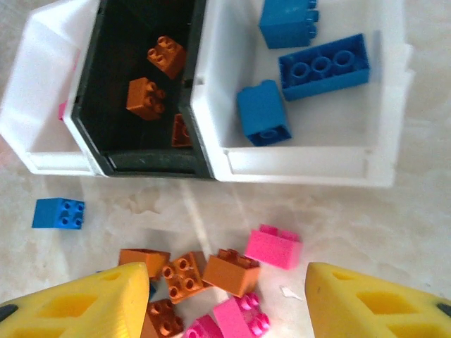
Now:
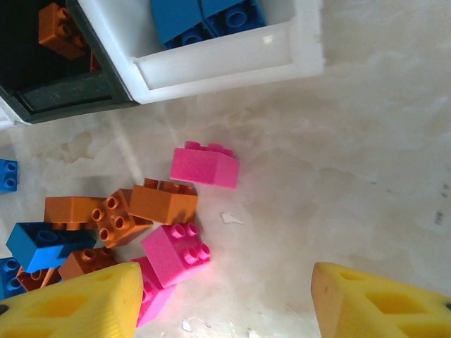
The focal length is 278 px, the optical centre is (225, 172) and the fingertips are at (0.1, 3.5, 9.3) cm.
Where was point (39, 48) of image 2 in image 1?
[123, 110]
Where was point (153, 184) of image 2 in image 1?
[227, 256]
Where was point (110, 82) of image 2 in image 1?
[197, 161]
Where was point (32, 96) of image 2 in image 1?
[120, 157]
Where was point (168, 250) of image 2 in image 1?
[238, 320]
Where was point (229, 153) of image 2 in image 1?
[297, 238]
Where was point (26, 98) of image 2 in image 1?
[113, 158]
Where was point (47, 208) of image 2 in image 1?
[122, 258]
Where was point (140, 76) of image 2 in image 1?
[227, 162]
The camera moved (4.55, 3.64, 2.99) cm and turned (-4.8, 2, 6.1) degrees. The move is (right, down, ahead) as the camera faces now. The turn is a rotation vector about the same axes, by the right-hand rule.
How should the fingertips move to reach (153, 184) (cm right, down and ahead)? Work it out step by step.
Same point in image 1: (227, 256)
Lens distortion: small
With the camera's turn undone = (227, 256) rotated by (4.8, -2, -6.1) degrees = (225, 231)
Disparity in x = 225 − 153 = 72 px
Pixels from centre = 225 − 225 = 0 px
Depth = (focal length × move right − pixels from centre × move ahead) ÷ disparity = (278 × 4.55 − 0 × 2.99) ÷ 72 = (1264.9 − 0) ÷ 72 = 1264.9 ÷ 72 = 17.6 cm
Right of the camera = (x − centre x) × depth ÷ focal length = (153 − 225) × 17.6 ÷ 278 = -4.6 cm
Down from the camera = (y − centre y) × depth ÷ focal length = (184 − 172) × 17.6 ÷ 278 = 0.8 cm
Offset = (right, down, depth) − fingertips = (-4.6, 0.8, 17.6) − (0.1, 3.5, 9.3) = (-4.7, -2.7, 8.3) cm
If I closed now, would that point be between the fingertips? no
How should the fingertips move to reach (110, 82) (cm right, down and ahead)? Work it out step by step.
Same point in image 1: (197, 161)
Lens distortion: small
With the camera's turn undone = (197, 161) rotated by (4.8, -2, -6.1) degrees = (185, 141)
Disparity in x = 185 − 110 = 75 px
Pixels from centre = 185 − 225 = -40 px
Depth = (focal length × move right − pixels from centre × move ahead) ÷ disparity = (278 × 4.55 − (-40) × 2.99) ÷ 75 = (1264.9 − (-119.6)) ÷ 75 = 1384.5 ÷ 75 = 18.5 cm
Right of the camera = (x − centre x) × depth ÷ focal length = (110 − 225) × 18.5 ÷ 278 = -7.7 cm
Down from the camera = (y − centre y) × depth ÷ focal length = (82 − 172) × 18.5 ÷ 278 = -6.0 cm
Offset = (right, down, depth) − fingertips = (-7.7, -6.0, 18.5) − (0.1, 3.5, 9.3) = (-7.8, -9.5, 9.2) cm
If I closed now, would that point be between the fingertips? no
